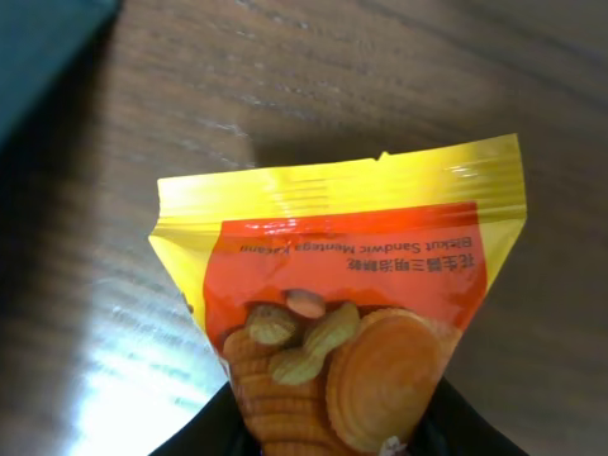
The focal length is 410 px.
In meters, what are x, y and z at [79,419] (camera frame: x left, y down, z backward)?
(0.058, 0.050, -0.111)

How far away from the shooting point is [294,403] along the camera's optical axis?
0.213ft

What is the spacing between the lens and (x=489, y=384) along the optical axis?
0.347 feet

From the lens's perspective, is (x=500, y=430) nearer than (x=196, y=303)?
No

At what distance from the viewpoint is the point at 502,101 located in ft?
0.346

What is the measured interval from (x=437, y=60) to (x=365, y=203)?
2.03 inches

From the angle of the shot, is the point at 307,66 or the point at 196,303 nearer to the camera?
the point at 196,303

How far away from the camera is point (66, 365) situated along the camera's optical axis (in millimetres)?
111

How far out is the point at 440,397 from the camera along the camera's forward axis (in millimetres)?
69

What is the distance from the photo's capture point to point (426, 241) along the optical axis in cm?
7.4

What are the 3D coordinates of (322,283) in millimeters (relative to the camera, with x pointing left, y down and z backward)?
(-3, 9, -70)

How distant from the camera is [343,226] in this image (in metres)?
0.079

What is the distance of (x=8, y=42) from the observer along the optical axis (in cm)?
9.8

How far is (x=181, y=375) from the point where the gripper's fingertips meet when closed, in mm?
41

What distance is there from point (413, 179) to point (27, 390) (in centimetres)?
11.1

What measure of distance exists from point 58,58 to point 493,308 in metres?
0.124

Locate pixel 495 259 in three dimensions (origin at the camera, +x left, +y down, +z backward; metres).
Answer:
(-0.035, 0.006, -0.073)

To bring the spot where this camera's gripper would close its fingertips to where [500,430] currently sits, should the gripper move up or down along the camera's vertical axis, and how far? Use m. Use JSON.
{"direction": "down", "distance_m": 0.019}

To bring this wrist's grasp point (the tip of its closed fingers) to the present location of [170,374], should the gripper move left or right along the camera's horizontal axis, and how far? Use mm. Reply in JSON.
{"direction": "left", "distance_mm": 41}

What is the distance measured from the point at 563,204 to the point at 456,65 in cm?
4.7

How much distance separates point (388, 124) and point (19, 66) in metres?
0.087

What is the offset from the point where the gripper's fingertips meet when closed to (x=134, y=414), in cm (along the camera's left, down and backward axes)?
(5.0, 1.4, -1.5)

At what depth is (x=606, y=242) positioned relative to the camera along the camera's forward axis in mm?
104

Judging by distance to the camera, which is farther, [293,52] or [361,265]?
[293,52]

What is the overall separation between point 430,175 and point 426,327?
33 millimetres
